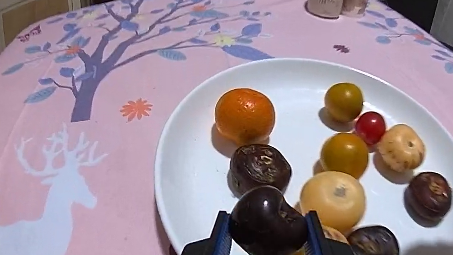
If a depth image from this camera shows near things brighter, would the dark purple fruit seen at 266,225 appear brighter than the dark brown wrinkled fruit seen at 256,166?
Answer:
yes
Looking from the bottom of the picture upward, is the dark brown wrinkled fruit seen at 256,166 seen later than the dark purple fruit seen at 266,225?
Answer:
yes
